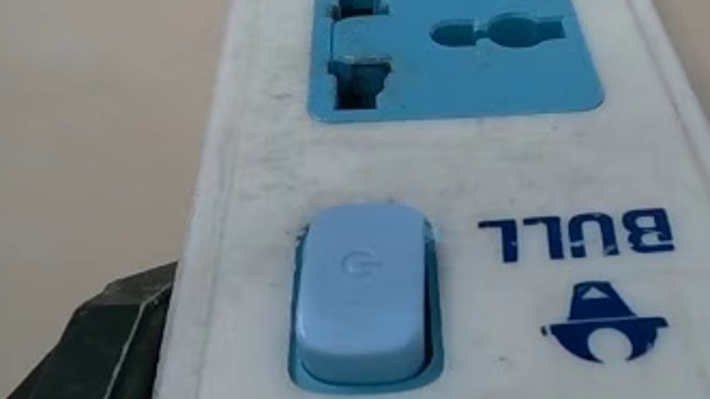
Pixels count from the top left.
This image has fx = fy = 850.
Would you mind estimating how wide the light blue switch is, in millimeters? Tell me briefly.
The light blue switch has a width of 11 mm.
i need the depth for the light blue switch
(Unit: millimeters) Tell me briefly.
Seen from the camera, the light blue switch lies at a depth of 69 mm.
